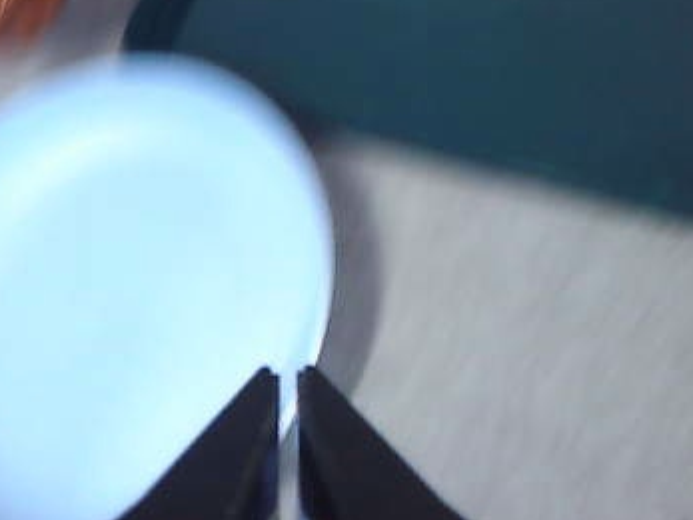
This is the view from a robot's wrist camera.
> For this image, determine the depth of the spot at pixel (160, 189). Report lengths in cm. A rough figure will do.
Looks like 37 centimeters.
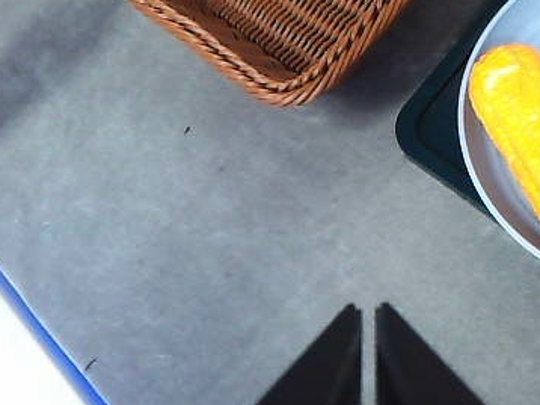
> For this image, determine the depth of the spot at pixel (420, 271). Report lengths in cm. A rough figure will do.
Looks like 37 centimeters.
